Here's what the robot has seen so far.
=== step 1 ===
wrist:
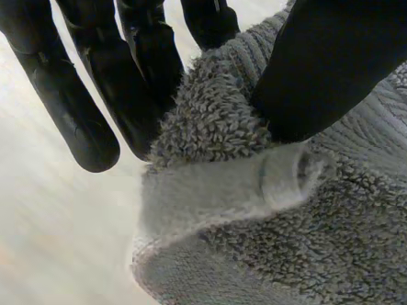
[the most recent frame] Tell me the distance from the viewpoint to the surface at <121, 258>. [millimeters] It's about 515 mm away.
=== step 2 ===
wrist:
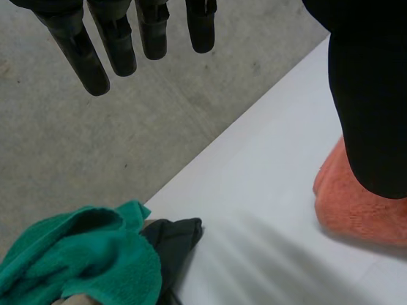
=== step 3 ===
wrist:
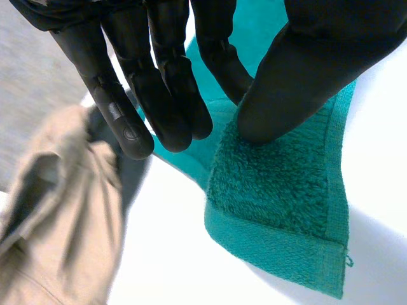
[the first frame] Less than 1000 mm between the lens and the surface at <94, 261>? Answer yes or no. yes
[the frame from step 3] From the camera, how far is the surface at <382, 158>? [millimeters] 192 mm or so.
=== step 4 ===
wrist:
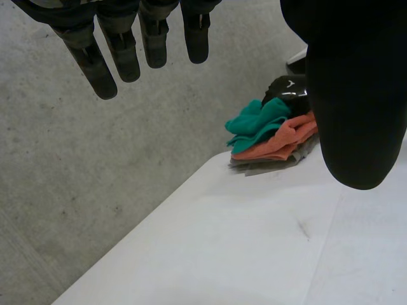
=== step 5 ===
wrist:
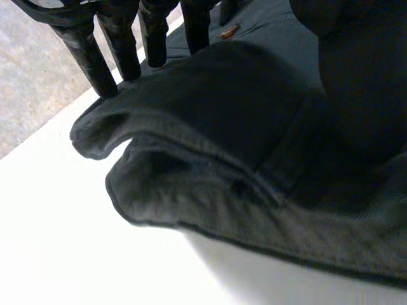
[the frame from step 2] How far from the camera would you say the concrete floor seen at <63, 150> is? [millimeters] The concrete floor seen at <63, 150> sits about 636 mm away.
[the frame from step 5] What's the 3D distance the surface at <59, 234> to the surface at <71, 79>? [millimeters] Roughly 488 mm in a straight line.
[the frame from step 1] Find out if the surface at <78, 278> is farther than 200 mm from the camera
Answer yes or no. yes
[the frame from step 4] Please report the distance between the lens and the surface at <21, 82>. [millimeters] About 591 mm from the camera.
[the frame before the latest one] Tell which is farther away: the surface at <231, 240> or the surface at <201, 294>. I'd go with the surface at <231, 240>.
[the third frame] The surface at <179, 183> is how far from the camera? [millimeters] Somewhere near 299 mm.
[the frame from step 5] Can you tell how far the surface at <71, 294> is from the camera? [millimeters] Roughly 161 mm from the viewpoint.
